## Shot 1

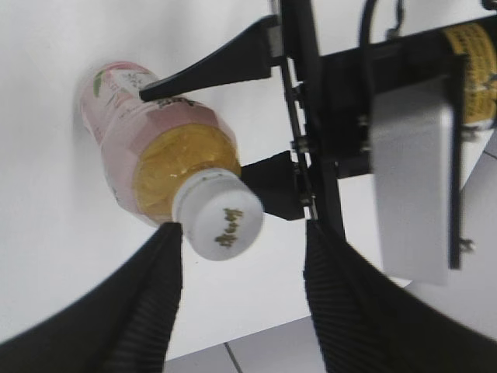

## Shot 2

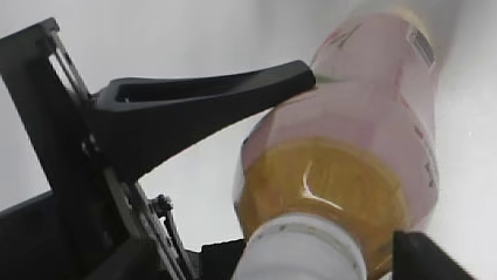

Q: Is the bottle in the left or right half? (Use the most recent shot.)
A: right
